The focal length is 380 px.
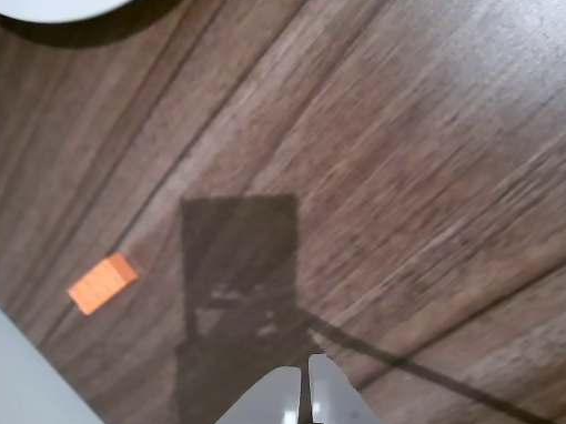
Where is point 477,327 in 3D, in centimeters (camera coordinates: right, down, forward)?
(8.0, 4.8, 16.2)

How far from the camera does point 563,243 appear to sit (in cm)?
14.8

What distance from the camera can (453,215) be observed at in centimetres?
15.8

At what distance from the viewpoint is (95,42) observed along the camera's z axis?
19.1 centimetres

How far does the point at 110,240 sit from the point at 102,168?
0.132 feet

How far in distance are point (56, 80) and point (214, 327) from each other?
157 millimetres

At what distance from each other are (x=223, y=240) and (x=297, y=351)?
0.218ft

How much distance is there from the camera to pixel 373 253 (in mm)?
170

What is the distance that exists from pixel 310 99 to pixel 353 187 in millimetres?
41

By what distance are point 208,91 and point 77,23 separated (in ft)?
0.26

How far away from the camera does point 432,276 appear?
16.4 cm

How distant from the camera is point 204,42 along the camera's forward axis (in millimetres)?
175

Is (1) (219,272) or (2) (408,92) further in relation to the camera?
(1) (219,272)

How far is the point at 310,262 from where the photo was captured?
0.587 ft

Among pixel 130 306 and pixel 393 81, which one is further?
pixel 130 306

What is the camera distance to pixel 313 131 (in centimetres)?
16.8

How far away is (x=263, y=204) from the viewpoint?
0.18 metres

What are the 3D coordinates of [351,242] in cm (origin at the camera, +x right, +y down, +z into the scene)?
(3.0, 1.4, 17.1)

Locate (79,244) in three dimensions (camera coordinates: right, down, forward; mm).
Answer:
(-119, 19, 219)

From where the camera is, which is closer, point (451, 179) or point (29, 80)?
point (451, 179)

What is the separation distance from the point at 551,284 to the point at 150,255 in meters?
0.18
